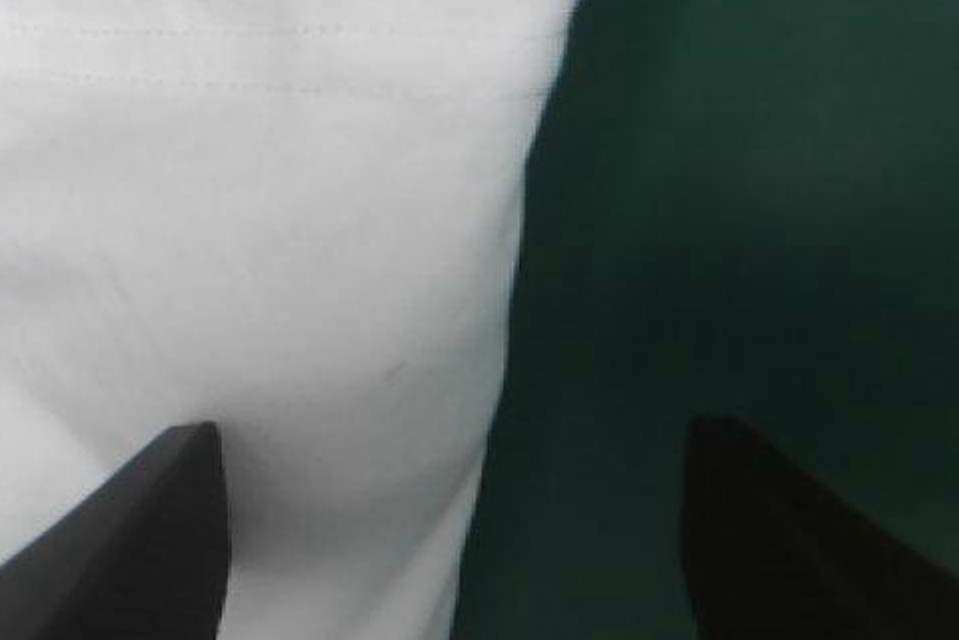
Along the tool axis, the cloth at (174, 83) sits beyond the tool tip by 29 mm.
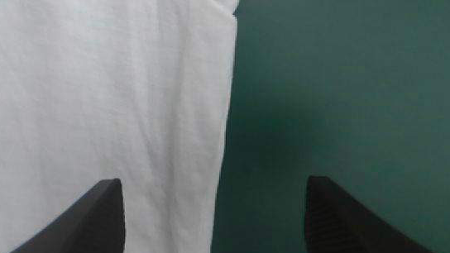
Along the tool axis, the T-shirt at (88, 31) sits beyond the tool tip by 64 mm.
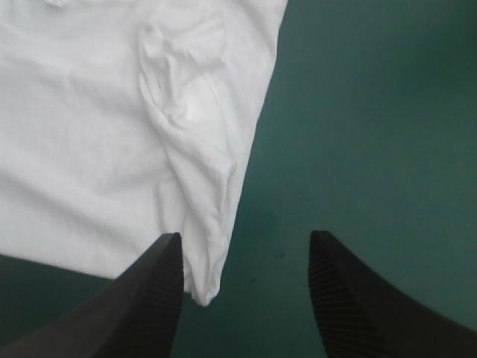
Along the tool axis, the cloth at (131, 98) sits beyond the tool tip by 237 mm.
